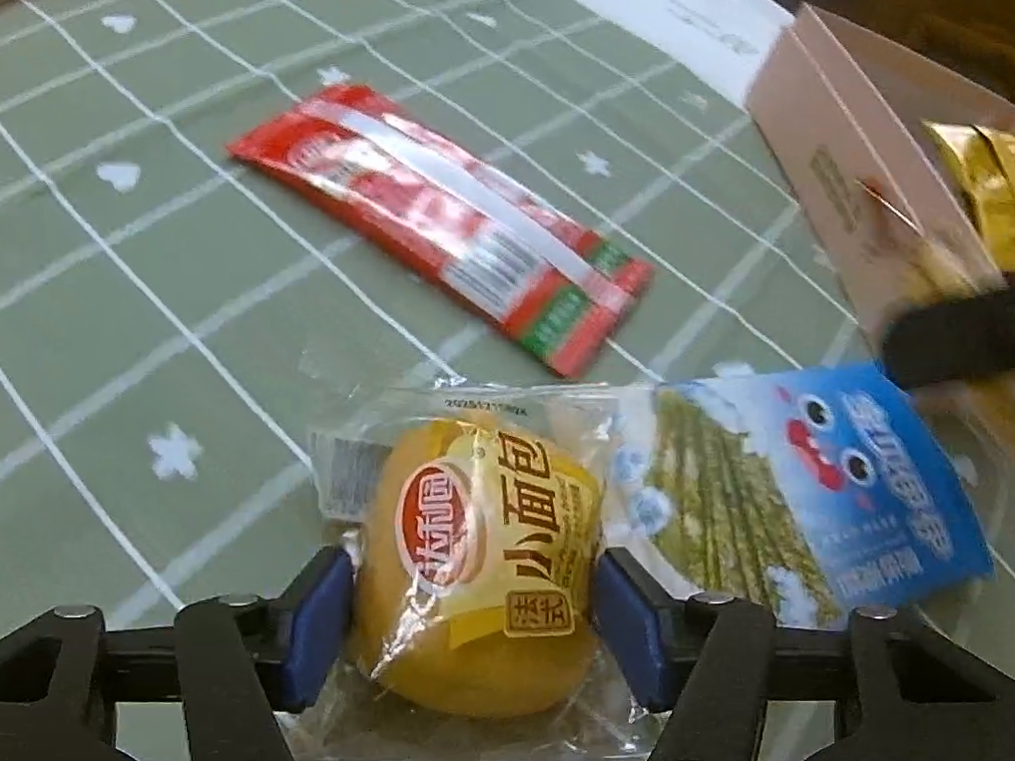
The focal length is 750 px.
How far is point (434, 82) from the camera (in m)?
0.296
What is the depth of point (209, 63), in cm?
27.2
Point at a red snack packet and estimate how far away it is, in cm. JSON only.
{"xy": [443, 216], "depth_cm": 23.7}
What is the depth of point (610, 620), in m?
0.125
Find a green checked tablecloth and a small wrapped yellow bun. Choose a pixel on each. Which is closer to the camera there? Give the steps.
Green checked tablecloth: at (69, 147), depth ≈ 22.9 cm
Small wrapped yellow bun: at (483, 575), depth ≈ 13.1 cm
Comparison: 13.1 < 22.9
Answer: small wrapped yellow bun
